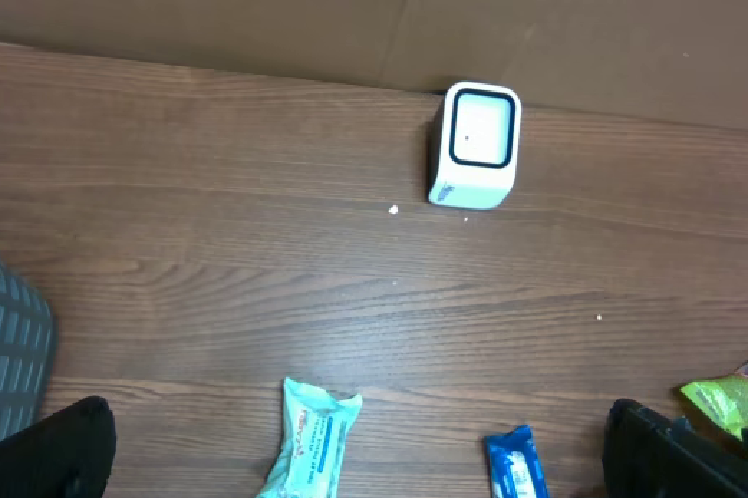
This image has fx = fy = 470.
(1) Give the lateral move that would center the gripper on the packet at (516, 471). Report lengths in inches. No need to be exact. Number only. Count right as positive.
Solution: 6
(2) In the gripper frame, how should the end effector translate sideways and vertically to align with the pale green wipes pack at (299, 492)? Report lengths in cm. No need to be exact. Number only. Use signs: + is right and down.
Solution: (-5, 30)
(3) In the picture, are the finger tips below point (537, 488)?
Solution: no
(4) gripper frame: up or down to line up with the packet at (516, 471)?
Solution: down
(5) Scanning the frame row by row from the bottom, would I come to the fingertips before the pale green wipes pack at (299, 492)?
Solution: no
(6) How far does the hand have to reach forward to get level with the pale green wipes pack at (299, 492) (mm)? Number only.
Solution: 212
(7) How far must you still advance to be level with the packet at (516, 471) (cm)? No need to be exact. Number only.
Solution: 26
